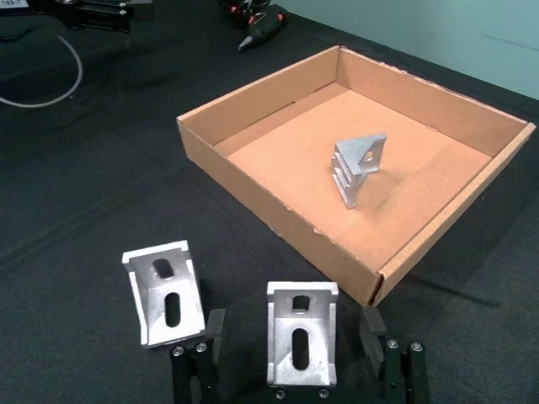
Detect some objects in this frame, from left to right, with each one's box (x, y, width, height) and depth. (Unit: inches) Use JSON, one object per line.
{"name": "silver metal bracket", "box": [122, 241, 83, 107], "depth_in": 7.9}
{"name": "cardboard box", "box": [178, 47, 357, 258], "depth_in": 12.2}
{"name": "silver metal bracket", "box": [267, 282, 72, 104], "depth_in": 7.4}
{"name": "silver metal bracket", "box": [332, 134, 55, 75], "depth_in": 9.4}

